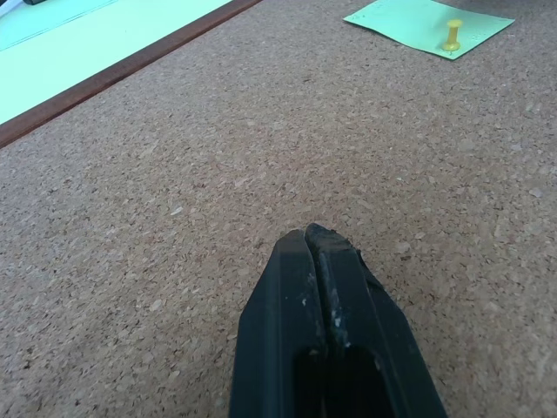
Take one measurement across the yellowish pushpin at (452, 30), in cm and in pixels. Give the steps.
Real size ≈ 1.5 cm
Endpoints: (450, 51), (454, 19)
Size in the image = √((454 − 450)² + (51 − 19)²) = 32 px
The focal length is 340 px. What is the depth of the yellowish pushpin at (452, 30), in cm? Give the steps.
Depth = focal length × real size / size in the image = 340 × 1.5 / 32 = 15.9 cm
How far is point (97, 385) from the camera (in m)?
0.090
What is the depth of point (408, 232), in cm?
10.6
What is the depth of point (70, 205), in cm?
13.4
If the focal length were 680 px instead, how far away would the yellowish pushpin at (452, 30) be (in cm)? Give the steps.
Depth = focal length × real size / size in the image = 680 × 1.5 / 32 = 31.9 cm
